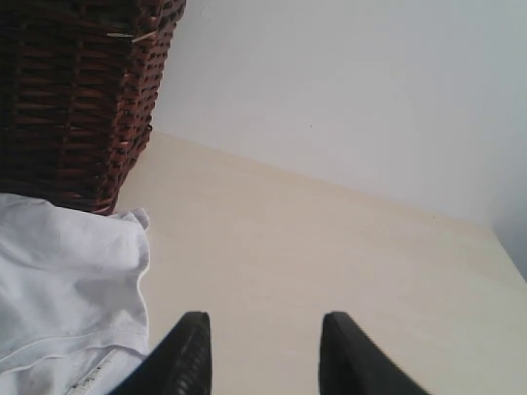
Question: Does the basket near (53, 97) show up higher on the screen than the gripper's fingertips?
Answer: yes

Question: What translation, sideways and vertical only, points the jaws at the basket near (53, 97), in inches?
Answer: 6.9 inches left, 0.9 inches up

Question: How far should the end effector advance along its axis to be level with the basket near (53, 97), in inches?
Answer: 12.5 inches

